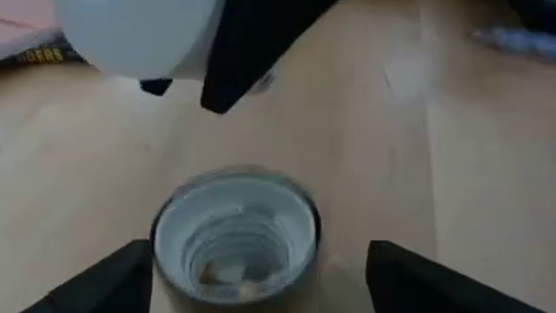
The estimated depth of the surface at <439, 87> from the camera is 30.4 centimetres.
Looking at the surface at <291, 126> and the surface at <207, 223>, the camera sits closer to the surface at <207, 223>.
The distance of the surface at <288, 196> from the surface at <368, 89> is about 20.6 centimetres.
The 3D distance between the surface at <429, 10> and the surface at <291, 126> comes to 20.3 centimetres.
